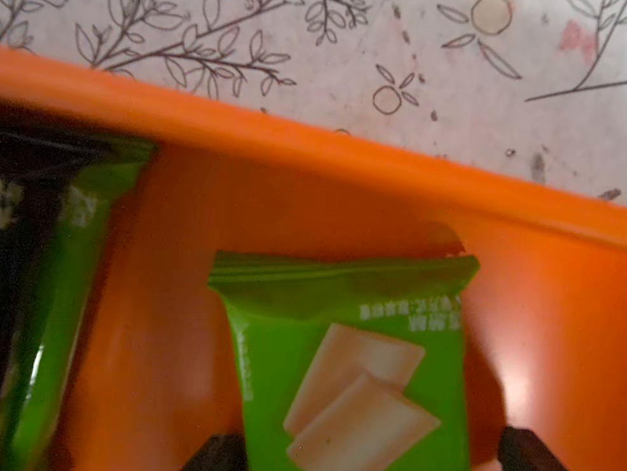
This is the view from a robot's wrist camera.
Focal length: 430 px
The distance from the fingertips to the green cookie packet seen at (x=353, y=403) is 0.024 m.
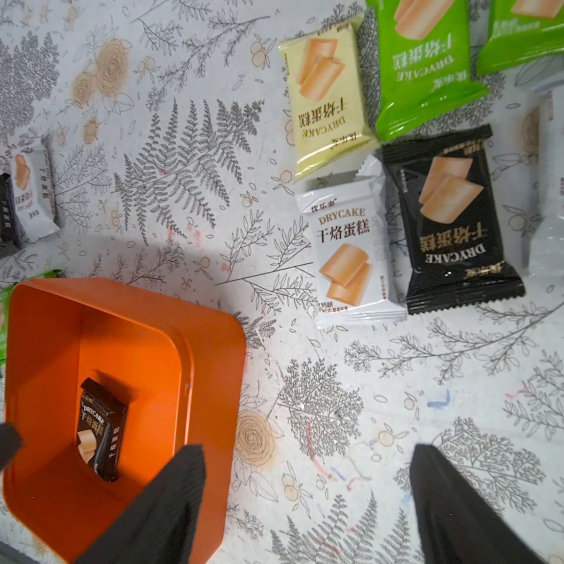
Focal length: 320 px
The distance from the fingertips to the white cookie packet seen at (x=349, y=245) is 0.114 m.
